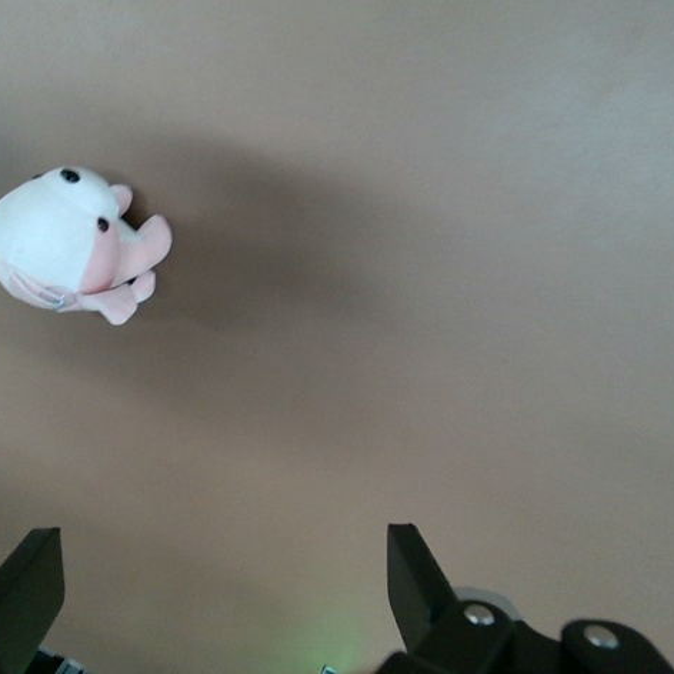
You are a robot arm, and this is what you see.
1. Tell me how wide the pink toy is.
11.2 cm
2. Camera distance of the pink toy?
40.3 cm
